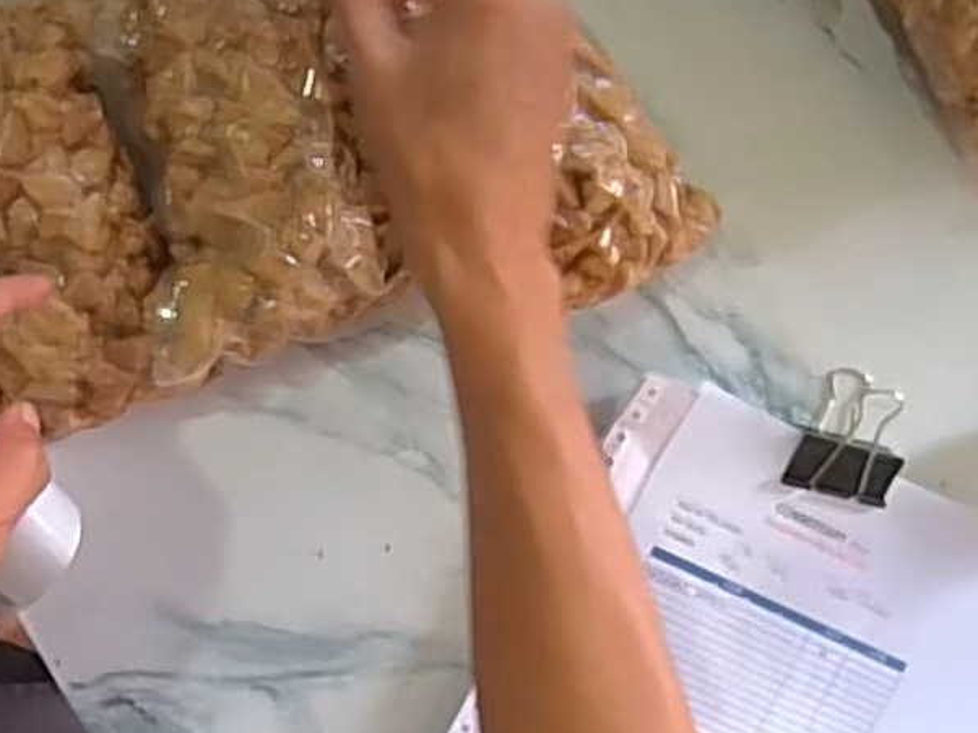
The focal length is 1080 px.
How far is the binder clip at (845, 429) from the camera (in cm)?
49.6
